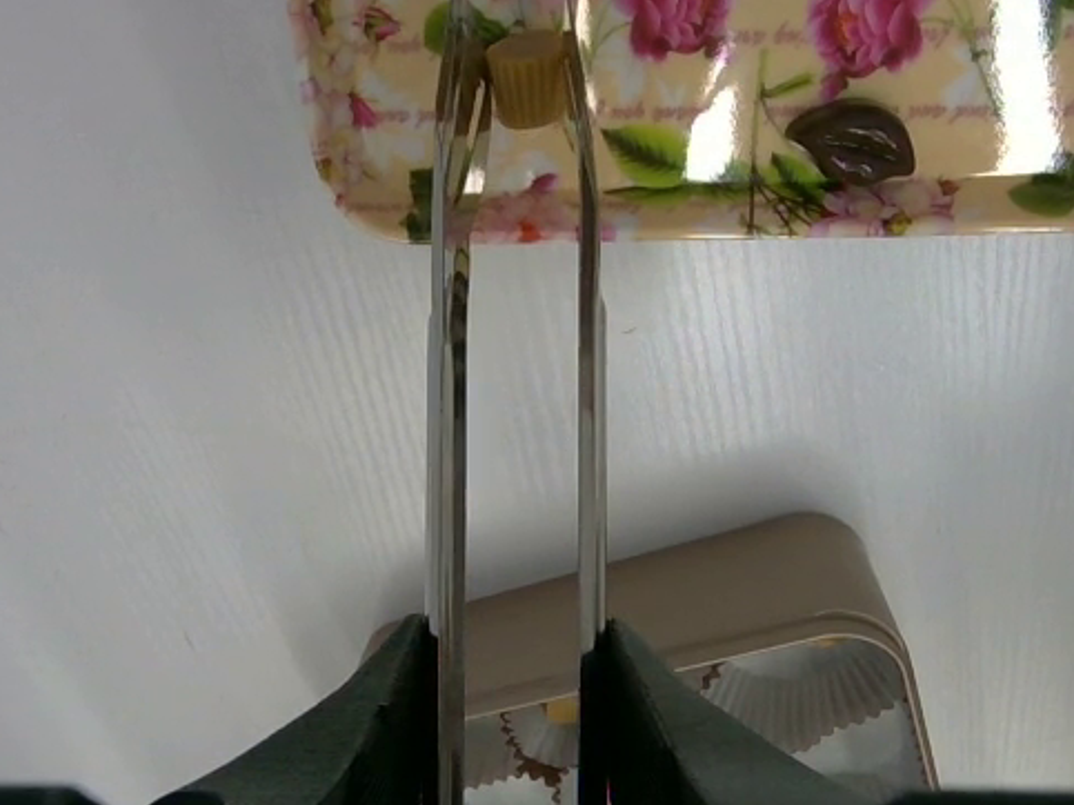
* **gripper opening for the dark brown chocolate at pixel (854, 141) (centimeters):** 2
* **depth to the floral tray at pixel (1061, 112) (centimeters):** 21
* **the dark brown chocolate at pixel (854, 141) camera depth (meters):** 0.21
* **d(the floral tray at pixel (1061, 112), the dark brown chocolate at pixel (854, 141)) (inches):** 2
